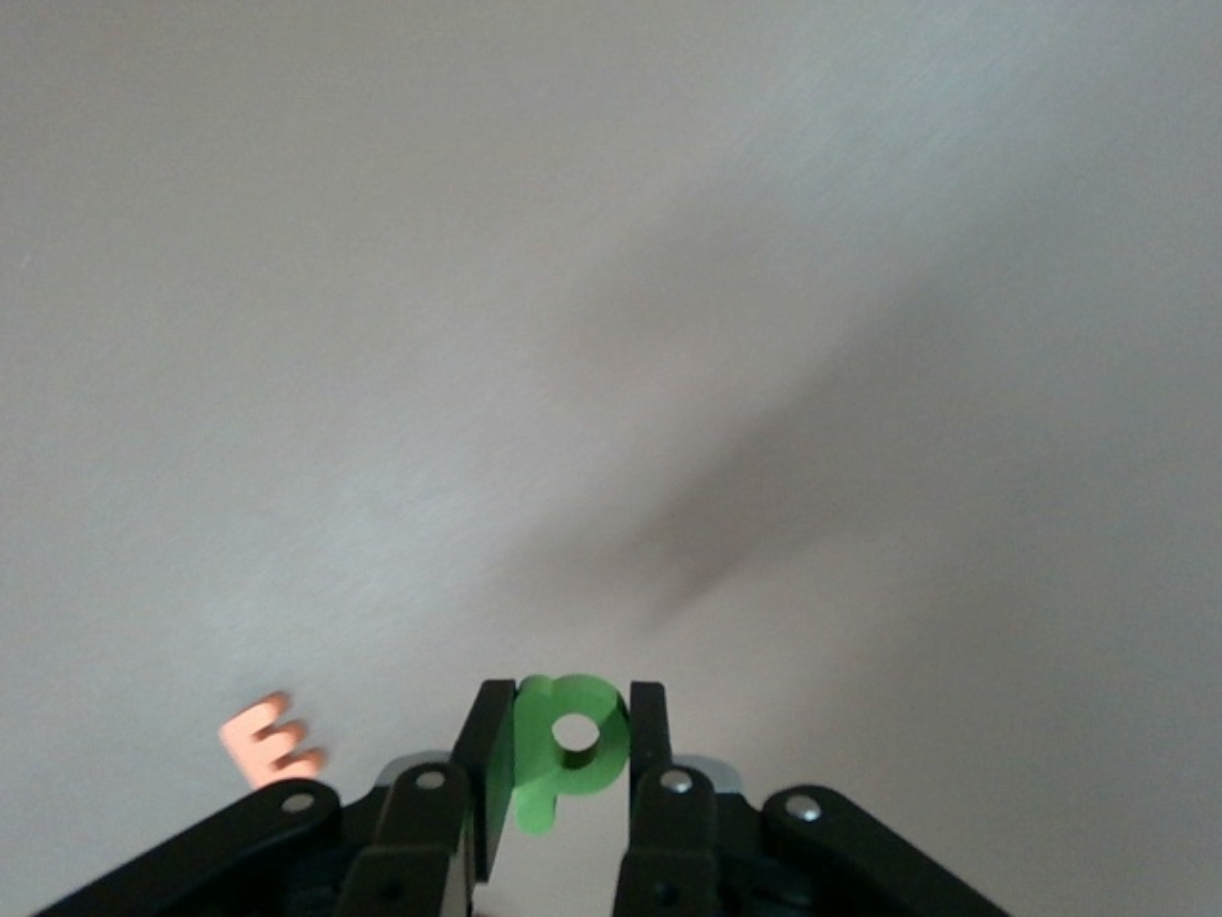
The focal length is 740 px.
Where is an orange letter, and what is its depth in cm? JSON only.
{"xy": [268, 744], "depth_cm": 24.1}
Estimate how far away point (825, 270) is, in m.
0.236
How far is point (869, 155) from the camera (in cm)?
23.3
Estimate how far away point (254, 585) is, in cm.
24.4
